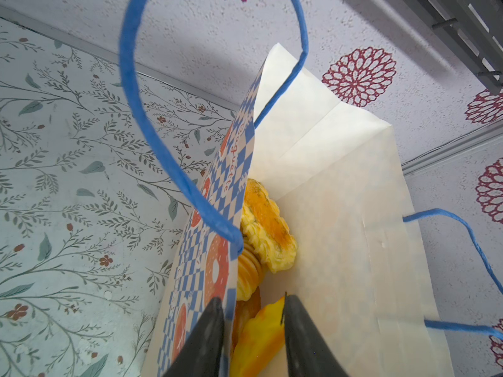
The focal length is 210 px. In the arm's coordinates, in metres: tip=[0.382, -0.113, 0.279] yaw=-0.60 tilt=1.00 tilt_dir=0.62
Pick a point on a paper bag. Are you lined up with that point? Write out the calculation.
Paper bag: at (348, 228)
Where the gripper would land if lowered vertically: (168, 300)
Error right in the image ≈ 0.152 m
Error up in the image ≈ 0.068 m
Image right, in the arm's axes = (cos(yaw), sin(yaw)) = (cos(-0.60), sin(-0.60)) = (0.825, -0.565)
Image up, in the arm's axes = (-sin(yaw), cos(yaw)) = (0.565, 0.825)
Move = error right · image right + error up · image up = 0.152 · (0.825, -0.565) + 0.068 · (0.565, 0.825) = (0.164, -0.030) m
Target = tip + move = (0.382, -0.113) + (0.164, -0.030) = (0.546, -0.143) m
Length of the move = √(0.164² + (-0.030)²) = 0.167 m
Lined up (within 0.02 m)? 0.167 ≥ 0.02, so no
